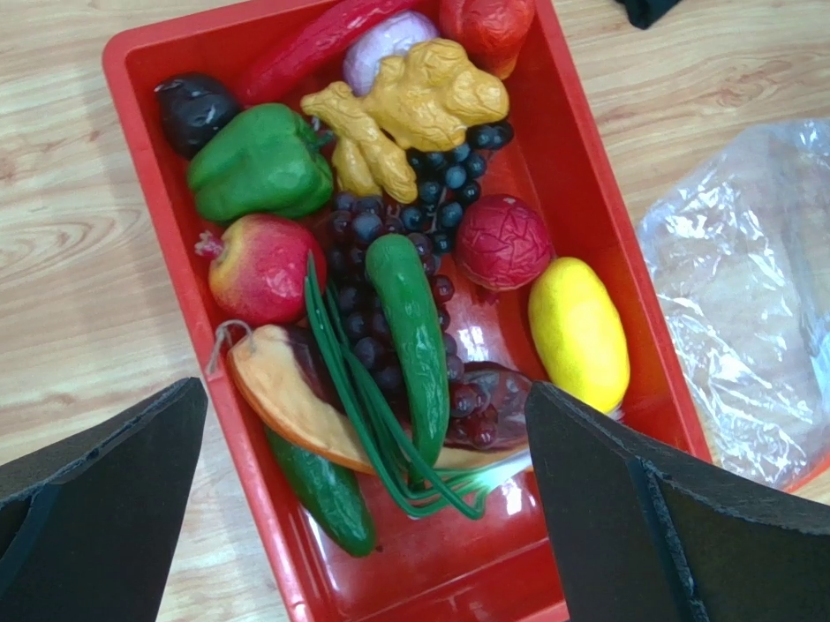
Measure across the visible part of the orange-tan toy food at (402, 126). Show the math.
Physical span ≈ 12.2 cm
Endpoints: (332, 161), (498, 79)
Apparent span = sqrt((498 - 332)^2 + (161 - 79)^2) = 185 px
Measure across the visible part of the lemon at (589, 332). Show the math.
Physical span ≈ 5.8 cm
Endpoints: (537, 350), (620, 323)
Apparent span = sqrt((620 - 537)^2 + (350 - 323)^2) = 87 px
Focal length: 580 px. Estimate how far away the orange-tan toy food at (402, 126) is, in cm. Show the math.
Distance from the camera = focal length * physical span / apparent span = 580 * 12.2 / 185 = 38.2 cm
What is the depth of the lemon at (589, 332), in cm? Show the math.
Distance from the camera = focal length * physical span / apparent span = 580 * 5.8 / 87 = 38.7 cm
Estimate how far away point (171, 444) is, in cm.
12.3
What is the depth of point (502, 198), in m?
0.394
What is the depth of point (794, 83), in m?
0.498
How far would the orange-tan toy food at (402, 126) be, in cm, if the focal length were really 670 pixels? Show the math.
Distance from the camera = focal length * physical span / apparent span = 670 * 12.2 / 185 = 44.2 cm
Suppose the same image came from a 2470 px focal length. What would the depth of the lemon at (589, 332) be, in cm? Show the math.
Distance from the camera = focal length * physical span / apparent span = 2470 * 5.8 / 87 = 164.7 cm
